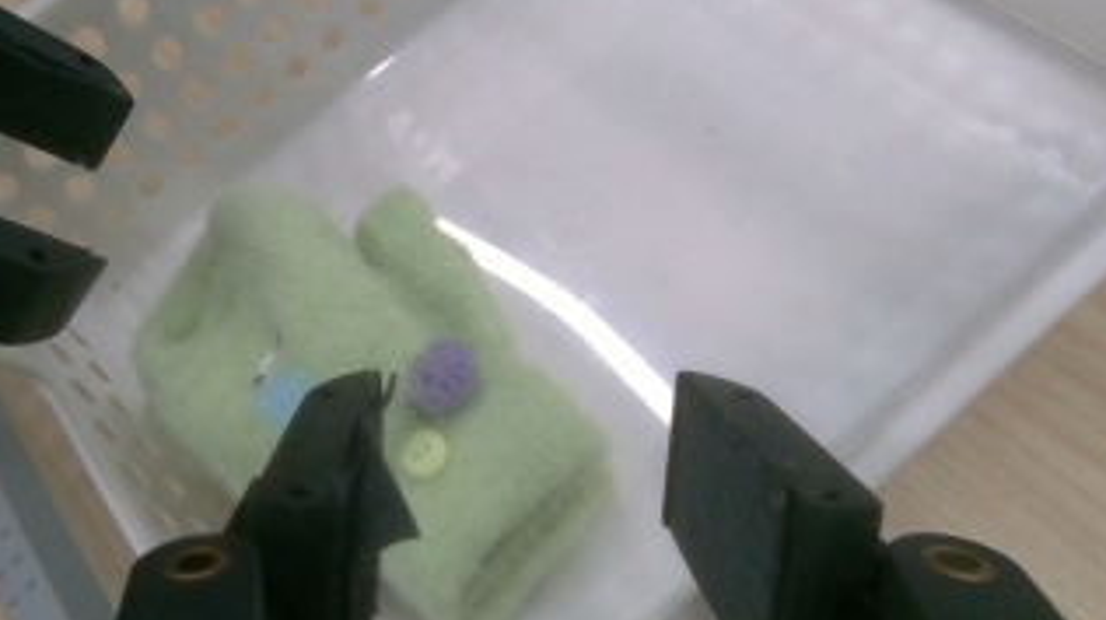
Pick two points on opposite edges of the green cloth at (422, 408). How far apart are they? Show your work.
Physical size ≈ 11.6 cm
Edge pixels: (194, 255), (589, 521)
Size in pixels = √((589 - 194)² + (521 - 255)²) = 476 px
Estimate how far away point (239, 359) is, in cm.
17.5
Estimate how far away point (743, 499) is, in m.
0.080
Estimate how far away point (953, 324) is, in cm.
18.8
